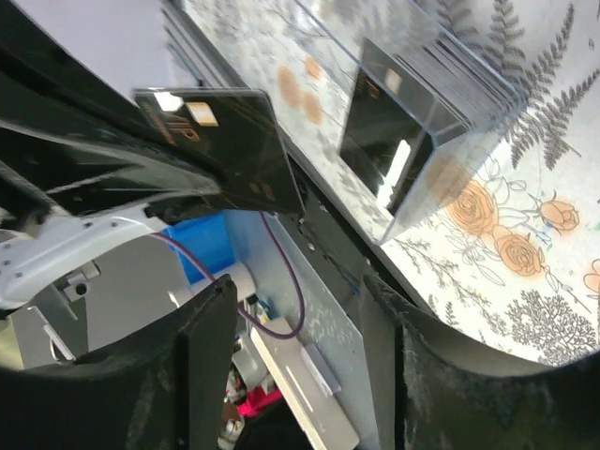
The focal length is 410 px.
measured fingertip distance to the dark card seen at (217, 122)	6.6cm
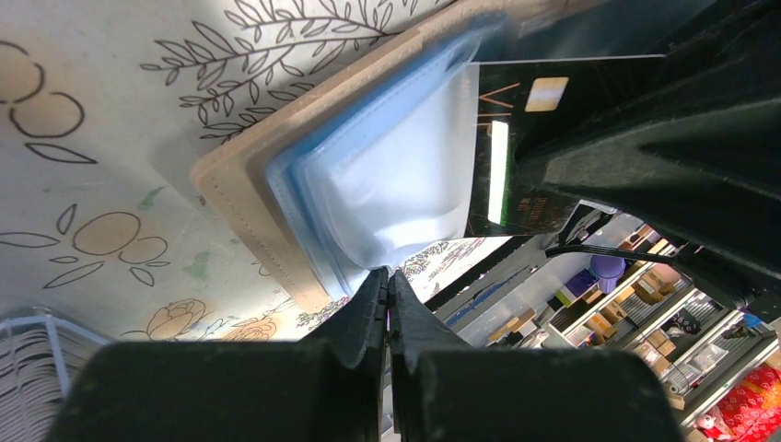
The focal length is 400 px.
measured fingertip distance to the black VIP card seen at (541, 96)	8.0cm
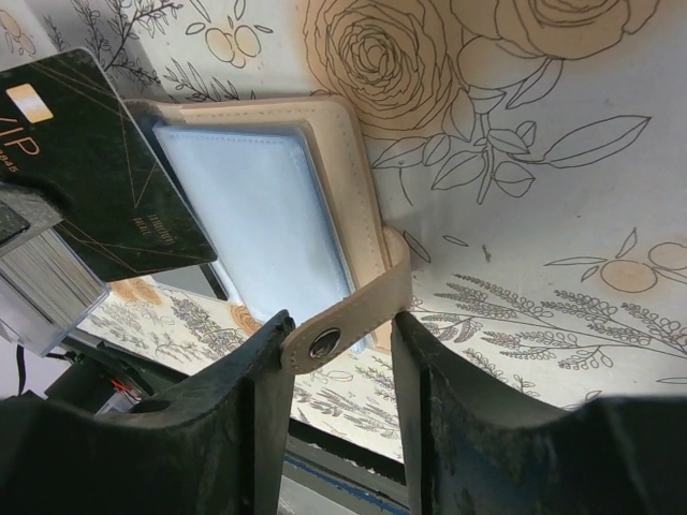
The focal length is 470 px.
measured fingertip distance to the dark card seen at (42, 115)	11.2cm
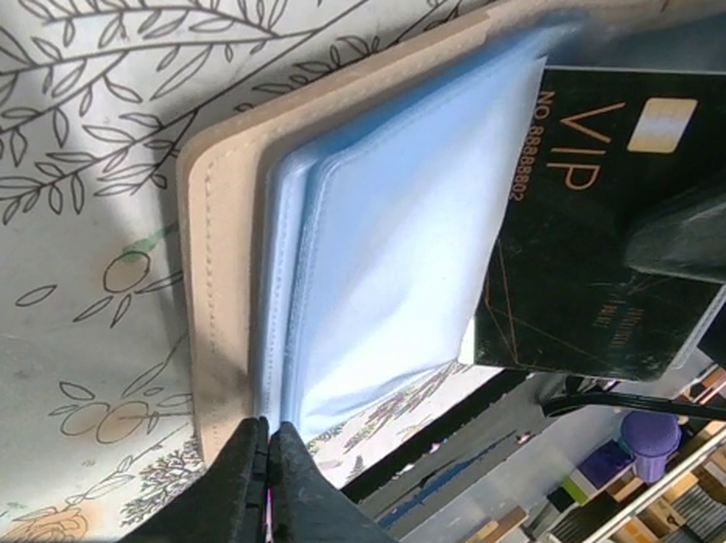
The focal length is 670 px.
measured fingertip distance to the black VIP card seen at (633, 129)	9.5cm
